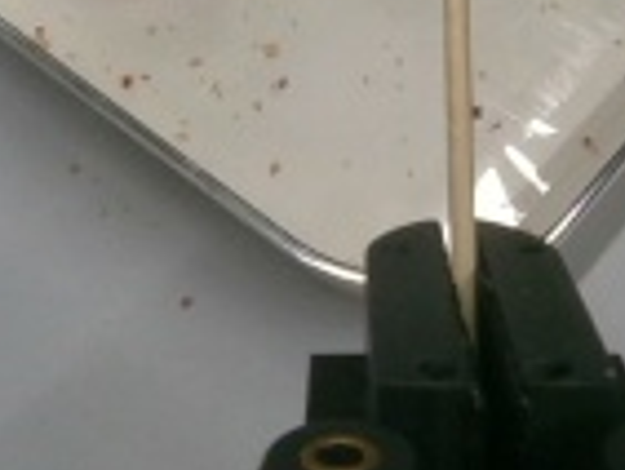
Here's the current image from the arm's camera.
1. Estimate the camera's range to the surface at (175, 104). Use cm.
17.2 centimetres
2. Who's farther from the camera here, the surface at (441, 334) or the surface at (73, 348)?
the surface at (73, 348)
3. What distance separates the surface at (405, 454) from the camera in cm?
7.0 centimetres
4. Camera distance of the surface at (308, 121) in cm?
17.1 centimetres
